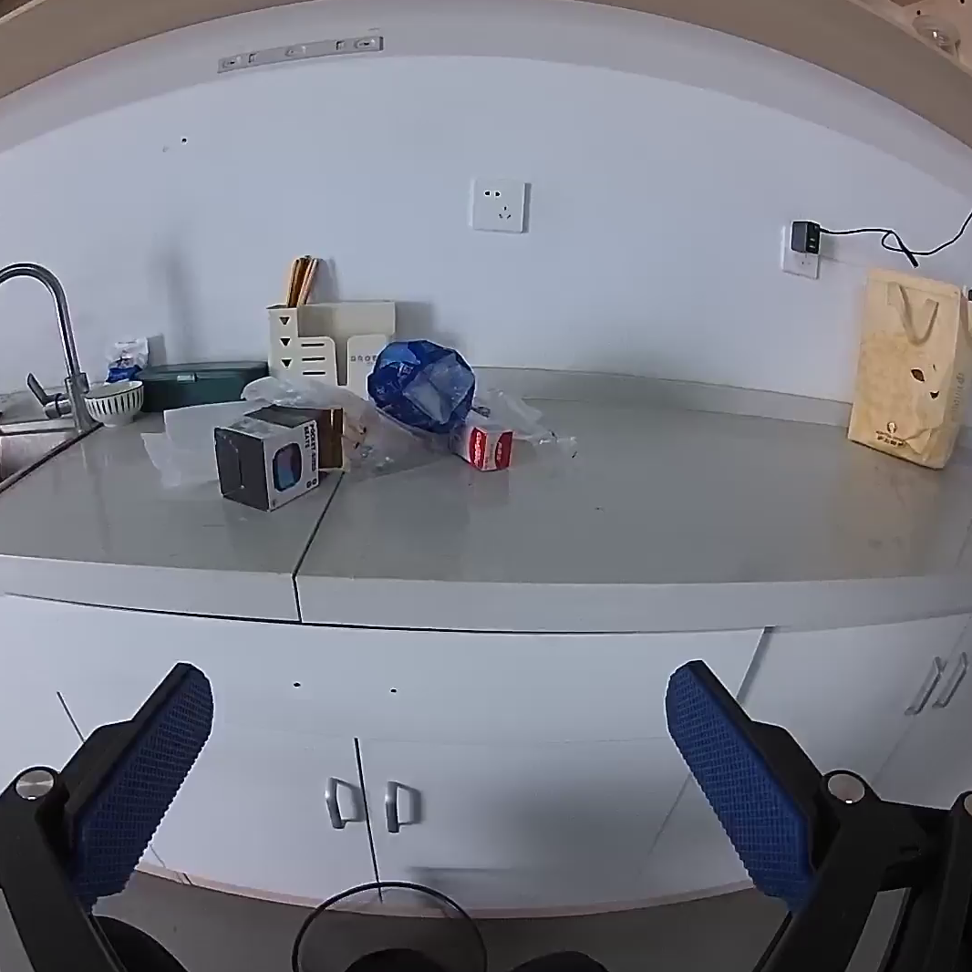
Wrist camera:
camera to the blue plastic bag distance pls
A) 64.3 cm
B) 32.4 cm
A
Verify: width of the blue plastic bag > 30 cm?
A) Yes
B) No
B
